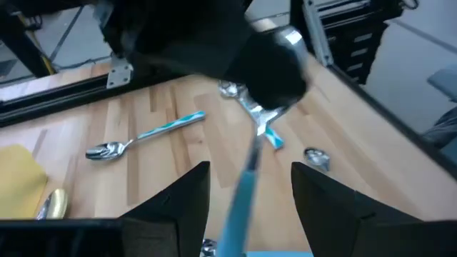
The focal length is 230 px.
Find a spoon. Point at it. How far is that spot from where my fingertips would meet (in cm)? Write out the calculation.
Where the fingertips would meet: at (252, 171), depth ~ 11.0 cm
Spoon: at (318, 158), depth ~ 31.6 cm
Ahead = object depth - fingertip depth = 31.6 - 11.0 = 20.6 cm
Right of the fingertips ~ 11.0 cm
Down from the fingertips ~ 1.9 cm
Distance = sqrt(ahead**2 + right**2 + down**2) = sqrt(20.6**2 + 11.0**2 + 1.9**2) = 23.4 cm
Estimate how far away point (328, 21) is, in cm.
56.2
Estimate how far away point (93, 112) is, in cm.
46.8
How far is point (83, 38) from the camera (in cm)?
285.9
